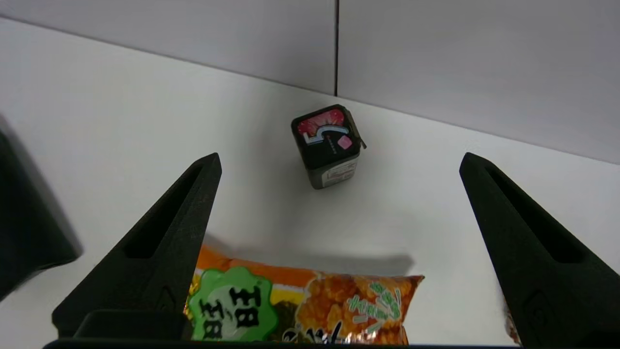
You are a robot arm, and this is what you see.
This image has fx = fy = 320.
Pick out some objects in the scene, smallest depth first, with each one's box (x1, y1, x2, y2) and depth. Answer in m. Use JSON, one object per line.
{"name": "black object", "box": [291, 104, 366, 189], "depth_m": 0.233}
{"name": "orange snack bag", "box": [185, 246, 424, 345], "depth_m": 0.240}
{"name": "black object", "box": [0, 133, 78, 301], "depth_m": 0.275}

